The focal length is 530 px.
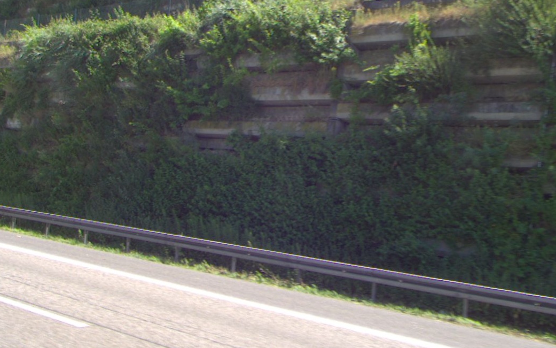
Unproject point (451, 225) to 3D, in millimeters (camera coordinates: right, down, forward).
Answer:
(4613, 1330, 14259)

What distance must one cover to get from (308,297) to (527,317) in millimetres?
5019

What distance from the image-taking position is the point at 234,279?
12.6 metres

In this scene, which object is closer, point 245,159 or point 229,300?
point 229,300

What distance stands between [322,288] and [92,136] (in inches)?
495

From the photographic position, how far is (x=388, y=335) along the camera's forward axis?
8428mm

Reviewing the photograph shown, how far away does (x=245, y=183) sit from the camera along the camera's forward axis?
683 inches

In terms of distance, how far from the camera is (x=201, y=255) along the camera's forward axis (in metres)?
16.8

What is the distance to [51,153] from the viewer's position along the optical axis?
74.9 feet

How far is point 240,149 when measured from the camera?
57.5 ft

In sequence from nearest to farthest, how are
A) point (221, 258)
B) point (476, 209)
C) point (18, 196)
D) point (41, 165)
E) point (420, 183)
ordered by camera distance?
1. point (476, 209)
2. point (420, 183)
3. point (221, 258)
4. point (18, 196)
5. point (41, 165)

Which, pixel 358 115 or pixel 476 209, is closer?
pixel 476 209

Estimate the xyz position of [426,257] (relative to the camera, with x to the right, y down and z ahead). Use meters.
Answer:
(3.81, 2.09, 13.62)

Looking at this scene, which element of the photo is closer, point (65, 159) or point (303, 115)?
point (303, 115)

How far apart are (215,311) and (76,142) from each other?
16.2m

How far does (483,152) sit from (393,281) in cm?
436

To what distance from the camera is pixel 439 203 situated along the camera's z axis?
14332mm

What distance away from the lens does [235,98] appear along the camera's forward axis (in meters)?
18.8

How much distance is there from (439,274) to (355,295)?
84.8 inches

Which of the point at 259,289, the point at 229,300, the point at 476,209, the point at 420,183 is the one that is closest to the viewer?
the point at 229,300

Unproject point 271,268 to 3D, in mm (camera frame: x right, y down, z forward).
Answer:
(-218, 2663, 15282)

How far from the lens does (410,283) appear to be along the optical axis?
11.5 metres

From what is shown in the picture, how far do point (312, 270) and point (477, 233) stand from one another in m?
4.38
